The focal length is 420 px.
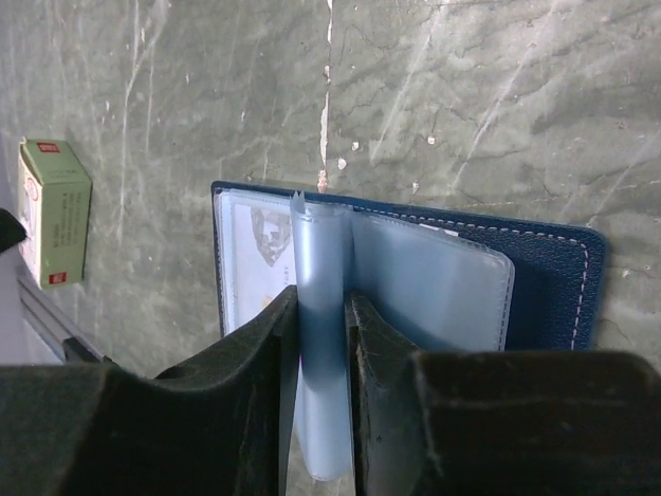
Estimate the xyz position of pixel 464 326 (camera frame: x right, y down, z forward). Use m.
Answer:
(0.038, 0.022, 0.116)

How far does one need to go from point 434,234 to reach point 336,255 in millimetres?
30

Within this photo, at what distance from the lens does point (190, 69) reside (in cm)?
19.9

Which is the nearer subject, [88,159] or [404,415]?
[404,415]

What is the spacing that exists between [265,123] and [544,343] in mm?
129

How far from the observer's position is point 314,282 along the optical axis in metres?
0.13

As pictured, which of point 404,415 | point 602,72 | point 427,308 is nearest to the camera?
point 404,415

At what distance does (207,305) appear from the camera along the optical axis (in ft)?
0.76

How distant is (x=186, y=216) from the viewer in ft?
0.75

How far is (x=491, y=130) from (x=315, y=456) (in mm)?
120

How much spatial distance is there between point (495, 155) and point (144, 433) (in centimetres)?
10.4

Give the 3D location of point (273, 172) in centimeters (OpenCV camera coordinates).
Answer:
(-2.4, -3.1, 17.3)

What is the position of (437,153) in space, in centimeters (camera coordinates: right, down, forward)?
(3.2, -2.8, 12.2)

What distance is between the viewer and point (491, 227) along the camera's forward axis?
111 mm

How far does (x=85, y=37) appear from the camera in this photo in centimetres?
27.3

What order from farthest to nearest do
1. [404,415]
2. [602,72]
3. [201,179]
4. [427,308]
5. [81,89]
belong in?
[81,89] > [201,179] > [427,308] > [602,72] > [404,415]

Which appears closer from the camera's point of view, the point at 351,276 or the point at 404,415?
the point at 404,415

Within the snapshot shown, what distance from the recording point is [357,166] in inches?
5.62

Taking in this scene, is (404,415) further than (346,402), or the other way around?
(346,402)

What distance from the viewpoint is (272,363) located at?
0.285 feet

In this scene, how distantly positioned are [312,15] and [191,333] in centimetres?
18.7

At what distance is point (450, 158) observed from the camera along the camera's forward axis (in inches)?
4.71

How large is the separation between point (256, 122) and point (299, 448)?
15.1cm
